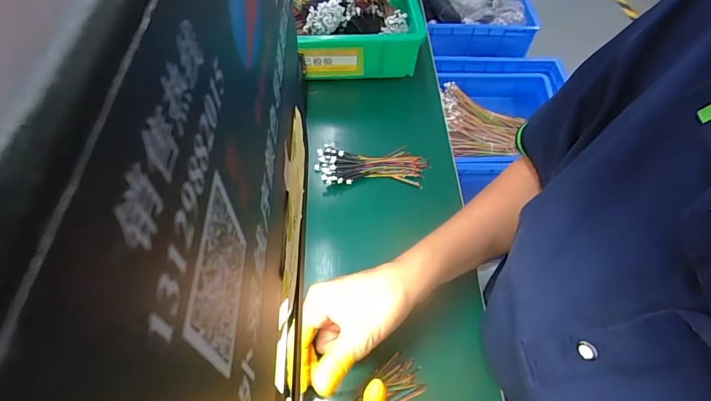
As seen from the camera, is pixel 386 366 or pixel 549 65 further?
pixel 549 65

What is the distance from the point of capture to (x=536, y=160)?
1.272 feet

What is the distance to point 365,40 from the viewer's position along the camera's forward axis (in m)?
0.519

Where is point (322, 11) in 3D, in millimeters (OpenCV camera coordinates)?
(-43, -250, 536)

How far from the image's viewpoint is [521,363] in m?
0.286

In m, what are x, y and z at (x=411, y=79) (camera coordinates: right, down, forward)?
(0.080, -0.172, 0.576)

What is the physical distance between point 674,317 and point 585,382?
0.070 meters

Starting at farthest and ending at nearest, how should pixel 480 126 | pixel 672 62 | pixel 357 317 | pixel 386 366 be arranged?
pixel 480 126 > pixel 386 366 > pixel 357 317 > pixel 672 62

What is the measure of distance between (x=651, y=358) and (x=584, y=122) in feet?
0.547

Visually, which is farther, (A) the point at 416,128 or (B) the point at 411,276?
(A) the point at 416,128

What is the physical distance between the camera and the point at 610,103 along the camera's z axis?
27.9 centimetres

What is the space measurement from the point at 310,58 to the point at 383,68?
0.336 feet

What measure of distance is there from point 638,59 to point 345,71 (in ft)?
1.245

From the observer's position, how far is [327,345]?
344mm

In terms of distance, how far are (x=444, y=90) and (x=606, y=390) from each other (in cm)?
93.7

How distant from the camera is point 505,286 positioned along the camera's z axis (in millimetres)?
310

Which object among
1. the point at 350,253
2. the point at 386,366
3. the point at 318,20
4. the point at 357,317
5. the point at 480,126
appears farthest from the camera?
the point at 480,126

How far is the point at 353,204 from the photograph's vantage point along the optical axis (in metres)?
0.463

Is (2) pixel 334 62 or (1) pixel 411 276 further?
(2) pixel 334 62

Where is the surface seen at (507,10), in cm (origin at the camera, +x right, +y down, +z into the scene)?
(47.3, -59.0, 125.8)

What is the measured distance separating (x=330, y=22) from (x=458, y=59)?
0.664 m

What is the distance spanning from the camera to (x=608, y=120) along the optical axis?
281 mm

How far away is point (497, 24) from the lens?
1235 mm
